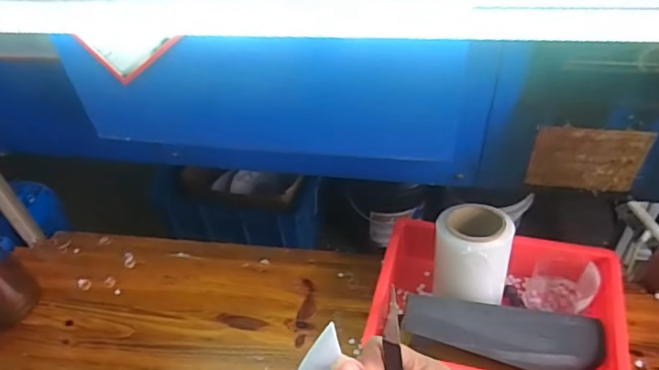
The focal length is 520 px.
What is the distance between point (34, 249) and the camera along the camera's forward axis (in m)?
0.999

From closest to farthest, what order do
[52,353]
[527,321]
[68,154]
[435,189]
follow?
[527,321]
[52,353]
[68,154]
[435,189]

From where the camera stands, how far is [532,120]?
0.893 metres

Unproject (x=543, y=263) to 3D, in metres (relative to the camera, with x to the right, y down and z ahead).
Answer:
(0.324, 0.122, 0.800)

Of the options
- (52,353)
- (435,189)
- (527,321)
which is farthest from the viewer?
(435,189)

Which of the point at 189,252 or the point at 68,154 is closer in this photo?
the point at 189,252

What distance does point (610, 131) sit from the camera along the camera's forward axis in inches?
35.01

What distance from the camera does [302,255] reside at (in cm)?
95.4

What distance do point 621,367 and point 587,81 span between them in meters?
0.414

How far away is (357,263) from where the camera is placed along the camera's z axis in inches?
36.64

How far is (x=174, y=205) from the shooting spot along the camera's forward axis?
1.659 m

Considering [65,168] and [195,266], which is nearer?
[195,266]

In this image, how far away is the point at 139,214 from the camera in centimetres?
160.9

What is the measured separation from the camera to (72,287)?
0.932 metres

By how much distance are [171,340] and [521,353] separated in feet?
1.771

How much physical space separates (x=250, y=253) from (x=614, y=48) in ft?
2.172

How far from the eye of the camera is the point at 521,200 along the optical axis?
1.657 meters

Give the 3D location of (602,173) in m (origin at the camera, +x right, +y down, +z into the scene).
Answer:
(0.484, -0.016, 0.955)

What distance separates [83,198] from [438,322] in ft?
3.926

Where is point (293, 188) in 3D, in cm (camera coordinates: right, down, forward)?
(-11.8, 1.5, 169.7)

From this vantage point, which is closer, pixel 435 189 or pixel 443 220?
pixel 443 220

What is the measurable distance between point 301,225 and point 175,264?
76.9 centimetres

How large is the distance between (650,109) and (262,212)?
3.639 feet
